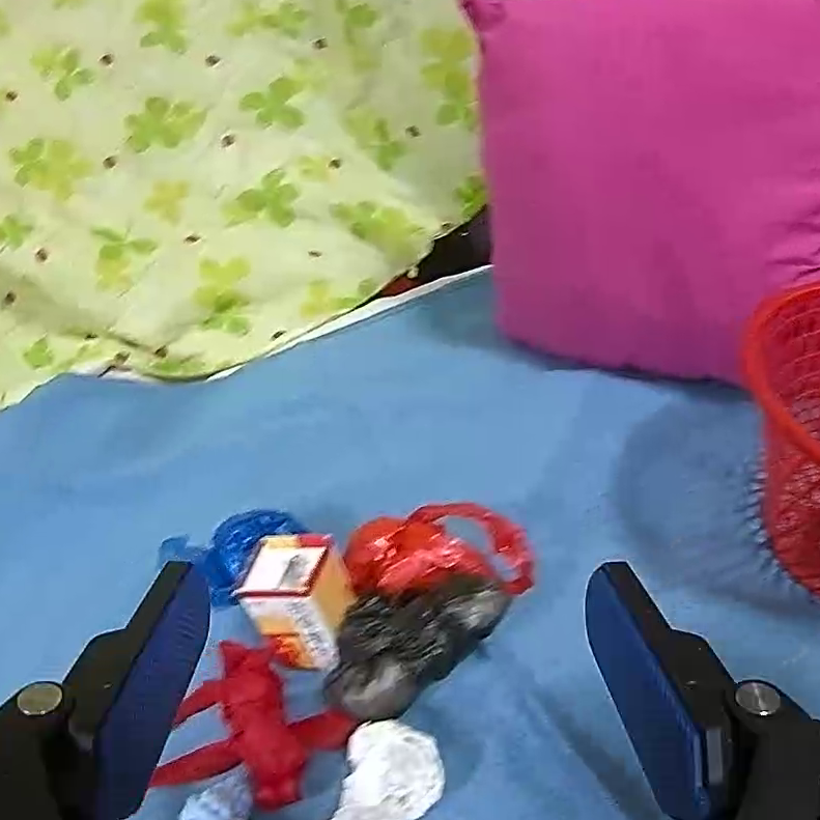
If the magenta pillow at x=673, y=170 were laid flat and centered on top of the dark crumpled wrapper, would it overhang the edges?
yes

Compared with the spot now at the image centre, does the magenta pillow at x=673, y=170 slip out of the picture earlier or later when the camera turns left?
earlier

